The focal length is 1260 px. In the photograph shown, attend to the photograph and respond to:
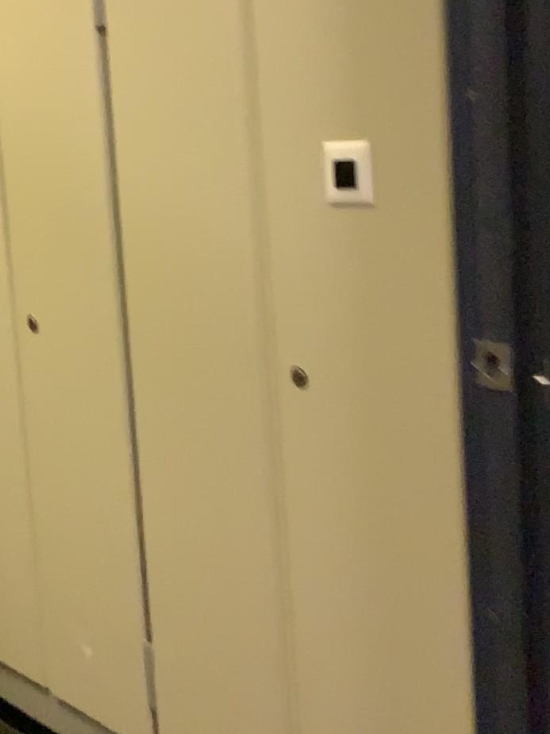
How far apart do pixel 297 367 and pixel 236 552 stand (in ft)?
1.22

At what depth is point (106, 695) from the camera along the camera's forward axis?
8.24 feet

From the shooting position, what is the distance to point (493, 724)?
5.09ft

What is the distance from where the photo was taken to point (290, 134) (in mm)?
1824

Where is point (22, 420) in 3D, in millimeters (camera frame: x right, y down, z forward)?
(-511, 110, 2553)

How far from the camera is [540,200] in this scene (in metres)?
1.34

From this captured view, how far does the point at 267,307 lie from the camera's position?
1.94 metres

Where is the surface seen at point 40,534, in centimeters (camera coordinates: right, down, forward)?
(-48, 34, 258)

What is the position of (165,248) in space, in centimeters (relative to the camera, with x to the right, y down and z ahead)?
(-18, -20, 209)

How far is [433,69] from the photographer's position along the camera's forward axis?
5.29 feet

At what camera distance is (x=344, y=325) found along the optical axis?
183 cm

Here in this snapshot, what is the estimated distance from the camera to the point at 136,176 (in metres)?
2.11

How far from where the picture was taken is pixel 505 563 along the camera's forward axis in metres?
1.50
